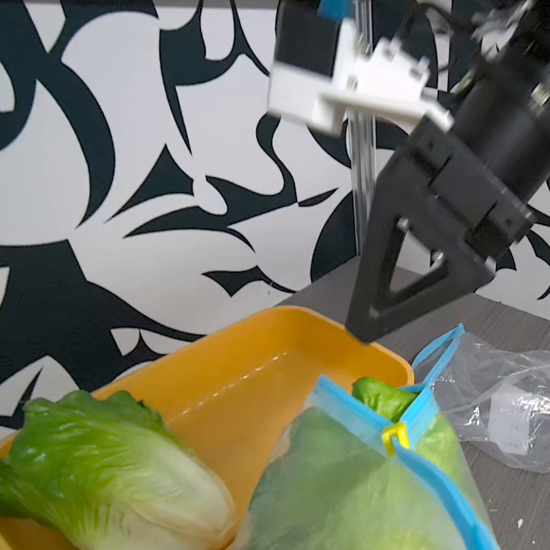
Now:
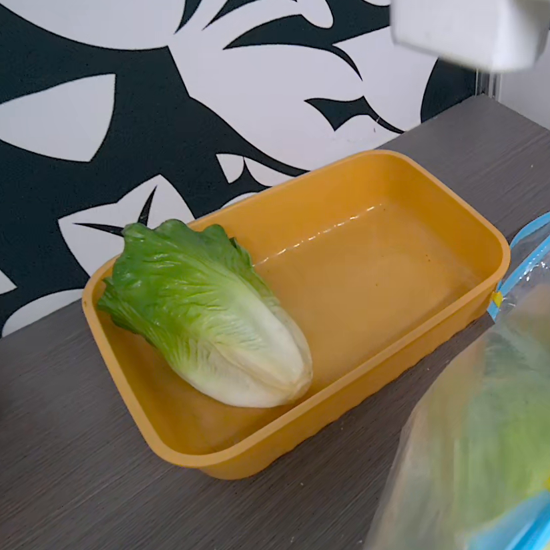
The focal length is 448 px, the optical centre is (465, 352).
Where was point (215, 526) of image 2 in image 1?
out of view
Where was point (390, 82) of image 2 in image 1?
[281, 252]
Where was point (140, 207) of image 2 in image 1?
[22, 391]
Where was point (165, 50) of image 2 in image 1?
[65, 243]
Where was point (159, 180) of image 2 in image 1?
[46, 361]
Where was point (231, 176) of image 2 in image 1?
[125, 349]
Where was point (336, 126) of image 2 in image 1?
[231, 293]
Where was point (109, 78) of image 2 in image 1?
[2, 271]
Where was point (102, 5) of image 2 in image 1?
[2, 211]
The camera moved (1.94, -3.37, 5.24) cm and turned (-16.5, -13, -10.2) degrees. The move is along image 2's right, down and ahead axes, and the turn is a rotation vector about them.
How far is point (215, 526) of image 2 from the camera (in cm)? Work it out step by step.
Match in image 1: out of view, so can't triangulate
Depth by eye ≈ 35.7 cm
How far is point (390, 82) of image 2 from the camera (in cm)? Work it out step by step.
Match in image 1: (281, 252)
Lens distortion: small, but non-square pixels can throw off triangulation
Depth by eye ≈ 65.6 cm
